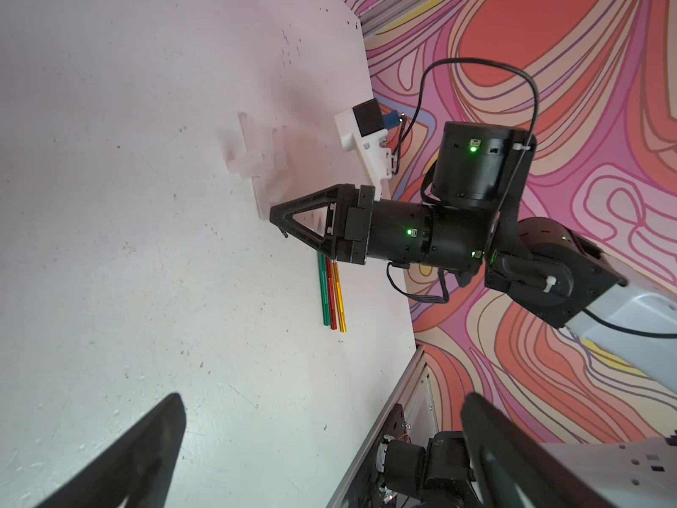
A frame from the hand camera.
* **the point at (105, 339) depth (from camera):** 0.171 metres
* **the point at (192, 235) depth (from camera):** 0.229 metres
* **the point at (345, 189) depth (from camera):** 0.268 metres
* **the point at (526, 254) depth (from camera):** 0.242 metres
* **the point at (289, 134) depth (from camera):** 0.356 metres
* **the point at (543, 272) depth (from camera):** 0.235 metres
